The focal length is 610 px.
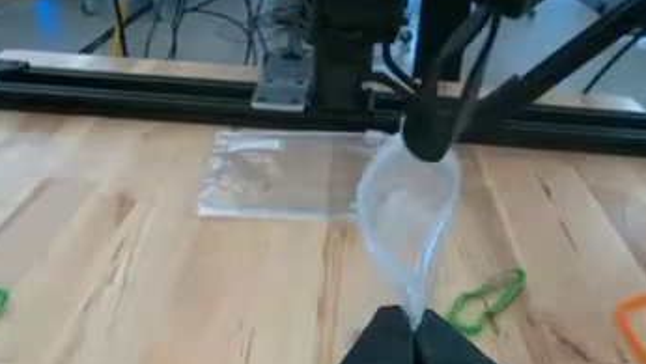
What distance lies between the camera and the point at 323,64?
0.564 m

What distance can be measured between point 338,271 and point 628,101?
0.483m

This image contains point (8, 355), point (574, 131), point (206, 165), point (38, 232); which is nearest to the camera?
point (8, 355)

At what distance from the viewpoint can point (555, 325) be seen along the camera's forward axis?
0.351 metres

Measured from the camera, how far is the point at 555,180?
52.5 cm

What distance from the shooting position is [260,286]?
0.372 metres

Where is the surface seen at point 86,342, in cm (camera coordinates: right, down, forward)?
(-12.6, 8.6, 32.2)

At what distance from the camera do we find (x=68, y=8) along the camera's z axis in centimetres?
377.2

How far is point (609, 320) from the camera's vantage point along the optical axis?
0.359 metres

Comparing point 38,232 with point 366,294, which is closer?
point 366,294

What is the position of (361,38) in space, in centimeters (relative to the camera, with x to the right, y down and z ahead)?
(3.4, -12.6, 54.8)

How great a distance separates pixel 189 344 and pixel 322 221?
151mm

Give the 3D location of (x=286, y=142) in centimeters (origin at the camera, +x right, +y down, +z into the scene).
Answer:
(-3.2, -3.4, 55.6)

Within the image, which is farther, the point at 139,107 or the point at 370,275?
the point at 139,107

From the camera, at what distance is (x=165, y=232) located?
16.59 inches

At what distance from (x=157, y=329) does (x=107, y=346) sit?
0.027 meters

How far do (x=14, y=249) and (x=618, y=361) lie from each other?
1.236 feet

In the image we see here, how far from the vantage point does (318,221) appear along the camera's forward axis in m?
0.444

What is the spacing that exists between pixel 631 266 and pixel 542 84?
0.215 m

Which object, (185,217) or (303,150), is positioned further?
(303,150)

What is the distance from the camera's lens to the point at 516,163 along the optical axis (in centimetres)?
55.2

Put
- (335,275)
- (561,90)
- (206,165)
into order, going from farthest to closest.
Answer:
(561,90), (206,165), (335,275)

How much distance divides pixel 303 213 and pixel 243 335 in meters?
0.136
